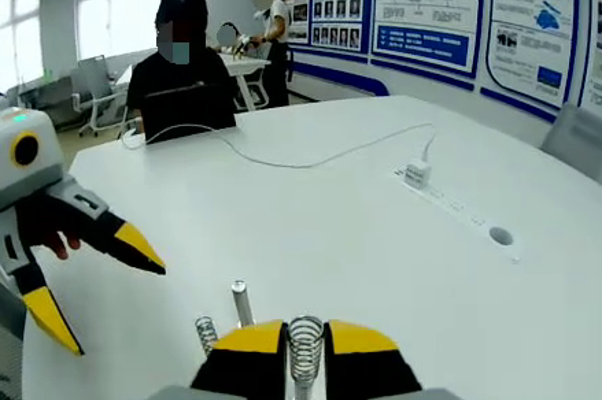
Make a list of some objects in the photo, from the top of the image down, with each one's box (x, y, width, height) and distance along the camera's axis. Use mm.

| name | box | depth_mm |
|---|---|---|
| gray mesh chair | [71, 55, 55, 82] | 1931 |
| black laptop | [141, 82, 95, 62] | 603 |
| white power adapter | [405, 159, 27, 30] | 433 |
| silver metal cylinder | [232, 279, 22, 48] | 199 |

